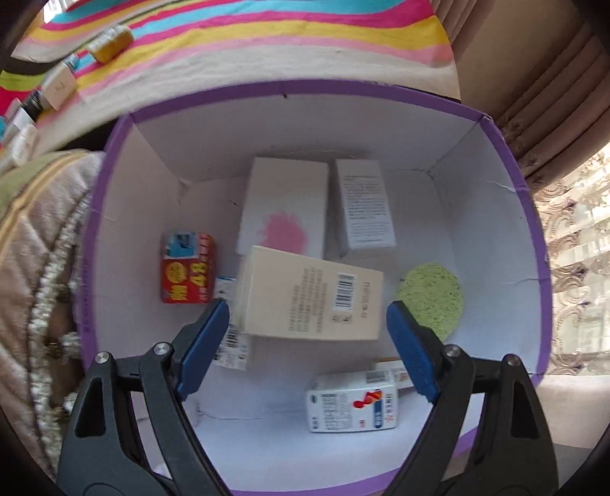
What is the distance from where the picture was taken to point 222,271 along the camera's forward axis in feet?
0.637

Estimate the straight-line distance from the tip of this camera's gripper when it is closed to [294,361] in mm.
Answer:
89

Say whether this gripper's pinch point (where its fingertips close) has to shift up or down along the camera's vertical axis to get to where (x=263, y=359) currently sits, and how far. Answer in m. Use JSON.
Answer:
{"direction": "down", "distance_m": 0.068}

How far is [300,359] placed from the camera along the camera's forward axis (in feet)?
0.601

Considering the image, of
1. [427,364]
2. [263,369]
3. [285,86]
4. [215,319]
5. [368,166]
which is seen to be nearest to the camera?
[427,364]

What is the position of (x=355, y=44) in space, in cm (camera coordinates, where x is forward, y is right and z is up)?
(16.0, 4.3, 17.9)

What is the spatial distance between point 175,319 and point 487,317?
0.977 feet

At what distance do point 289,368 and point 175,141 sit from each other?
0.683ft

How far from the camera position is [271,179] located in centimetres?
18.7

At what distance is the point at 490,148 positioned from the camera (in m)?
0.152

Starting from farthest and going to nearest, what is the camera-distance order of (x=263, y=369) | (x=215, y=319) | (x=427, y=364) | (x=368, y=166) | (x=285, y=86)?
(x=368, y=166) > (x=263, y=369) > (x=285, y=86) > (x=215, y=319) > (x=427, y=364)

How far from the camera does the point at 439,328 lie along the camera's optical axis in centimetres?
18.5

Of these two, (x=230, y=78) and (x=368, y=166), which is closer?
(x=230, y=78)

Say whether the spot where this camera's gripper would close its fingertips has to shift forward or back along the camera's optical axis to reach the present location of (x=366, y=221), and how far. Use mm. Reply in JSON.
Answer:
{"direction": "forward", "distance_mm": 56}

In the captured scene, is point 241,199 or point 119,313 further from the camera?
point 241,199

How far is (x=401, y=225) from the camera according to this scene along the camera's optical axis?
226 mm

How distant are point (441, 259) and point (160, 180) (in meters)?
0.284

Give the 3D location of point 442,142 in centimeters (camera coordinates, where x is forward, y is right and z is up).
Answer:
(18.9, 13.1, 9.4)

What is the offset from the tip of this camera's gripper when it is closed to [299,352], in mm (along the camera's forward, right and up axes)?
(55, -9, -62)

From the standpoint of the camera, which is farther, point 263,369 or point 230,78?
point 263,369

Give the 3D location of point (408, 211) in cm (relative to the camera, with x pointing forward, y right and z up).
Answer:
(23.2, 10.6, 2.8)

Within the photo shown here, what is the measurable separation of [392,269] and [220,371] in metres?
0.185

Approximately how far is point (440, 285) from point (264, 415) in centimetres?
20.6

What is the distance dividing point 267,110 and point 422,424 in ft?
0.846

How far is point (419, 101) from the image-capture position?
0.461 ft

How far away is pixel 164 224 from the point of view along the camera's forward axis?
0.587 ft

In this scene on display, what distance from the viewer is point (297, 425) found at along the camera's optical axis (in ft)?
0.497
